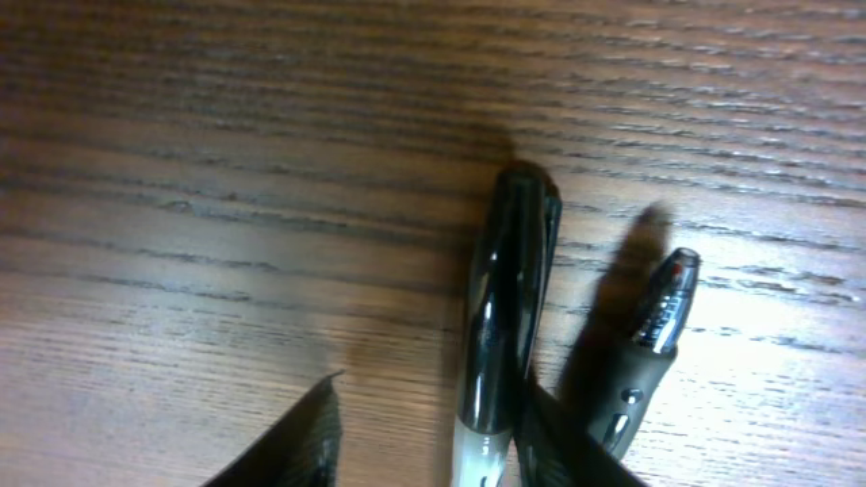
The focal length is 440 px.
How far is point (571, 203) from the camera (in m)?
0.07
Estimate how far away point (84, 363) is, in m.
0.11
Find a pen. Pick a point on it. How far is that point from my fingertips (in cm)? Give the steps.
Where the fingertips would meet: pixel (428, 403), depth ≈ 9.5 cm
Pen: pixel (512, 259), depth ≈ 6.9 cm
Forward = object depth - fingertip depth = 6.9 - 9.5 = -2.6 cm
Right of the fingertips ≈ 1.3 cm
Down from the fingertips ≈ -3.2 cm
Distance = sqrt(forward^2 + right^2 + down^2) = sqrt((-2.6)^2 + 1.3^2 + (-3.2)^2) = 4.3 cm
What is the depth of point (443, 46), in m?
0.07
